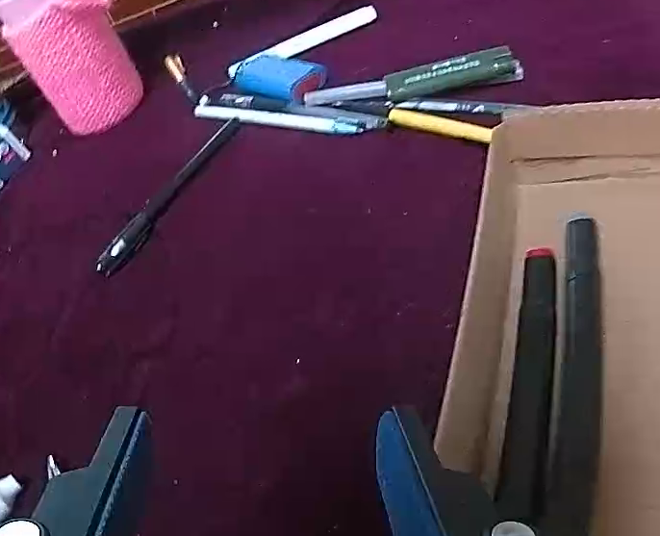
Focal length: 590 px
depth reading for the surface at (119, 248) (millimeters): 332
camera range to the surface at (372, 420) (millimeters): 222
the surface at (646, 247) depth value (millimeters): 221
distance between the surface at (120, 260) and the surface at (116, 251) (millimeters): 6
